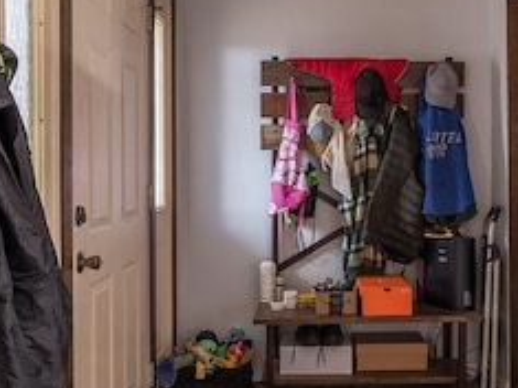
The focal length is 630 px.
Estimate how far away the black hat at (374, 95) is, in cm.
333.8
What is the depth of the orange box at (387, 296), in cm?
316.6
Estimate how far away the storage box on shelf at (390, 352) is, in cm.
325.4
